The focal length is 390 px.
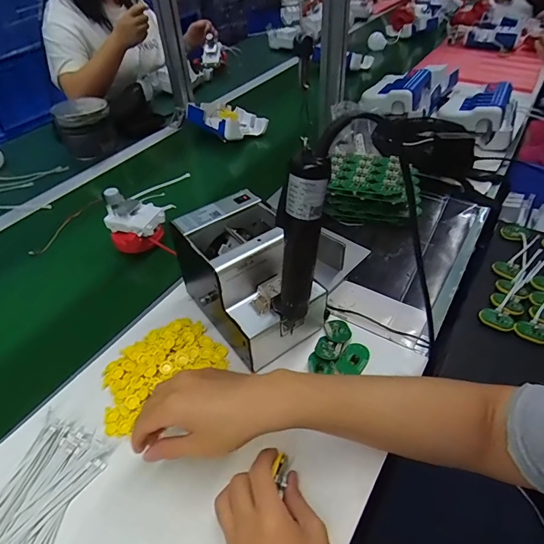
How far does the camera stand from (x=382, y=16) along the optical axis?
6.133 ft

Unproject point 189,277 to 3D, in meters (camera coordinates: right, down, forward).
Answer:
(-0.123, 0.009, 0.589)

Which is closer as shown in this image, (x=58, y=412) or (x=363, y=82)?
(x=58, y=412)

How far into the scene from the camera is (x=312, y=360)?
513mm

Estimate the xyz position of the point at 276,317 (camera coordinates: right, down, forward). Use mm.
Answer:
(6, 56, 483)

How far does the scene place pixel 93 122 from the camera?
2.993ft

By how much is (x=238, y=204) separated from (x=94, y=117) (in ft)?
1.90

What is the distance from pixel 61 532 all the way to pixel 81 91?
108.1cm

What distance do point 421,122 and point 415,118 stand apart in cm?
1.7

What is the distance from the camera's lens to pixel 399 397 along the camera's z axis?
386 mm

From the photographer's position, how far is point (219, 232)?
0.53 m

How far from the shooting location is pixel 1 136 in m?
1.75

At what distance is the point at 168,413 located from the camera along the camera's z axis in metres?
0.36

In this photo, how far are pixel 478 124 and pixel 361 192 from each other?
1.390 ft

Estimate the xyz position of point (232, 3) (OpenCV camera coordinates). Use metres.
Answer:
(-0.235, -1.604, 2.355)

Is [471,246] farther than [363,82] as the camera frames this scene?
No

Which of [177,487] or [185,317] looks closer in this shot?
[177,487]

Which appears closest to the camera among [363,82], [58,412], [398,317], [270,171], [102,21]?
[58,412]

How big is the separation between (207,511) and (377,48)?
5.239ft

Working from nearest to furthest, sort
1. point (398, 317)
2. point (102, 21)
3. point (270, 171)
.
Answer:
point (398, 317) < point (270, 171) < point (102, 21)

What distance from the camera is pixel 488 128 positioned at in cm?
89.5

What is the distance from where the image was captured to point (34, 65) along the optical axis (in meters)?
1.80

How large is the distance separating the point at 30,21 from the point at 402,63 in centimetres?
159.5
